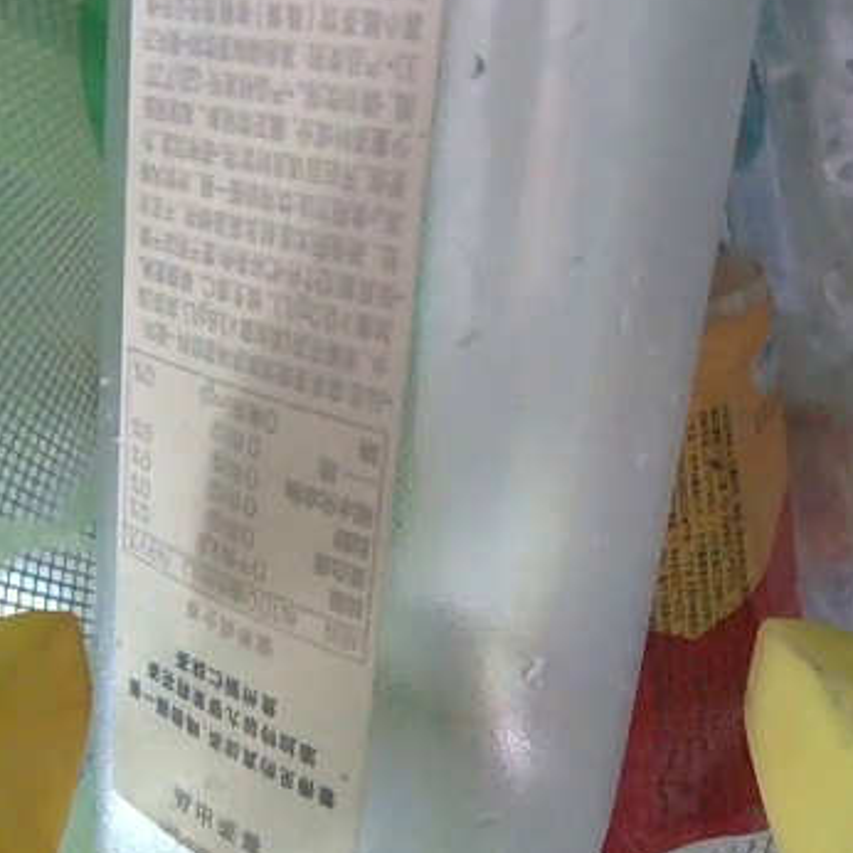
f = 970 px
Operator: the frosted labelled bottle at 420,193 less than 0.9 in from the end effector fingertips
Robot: No
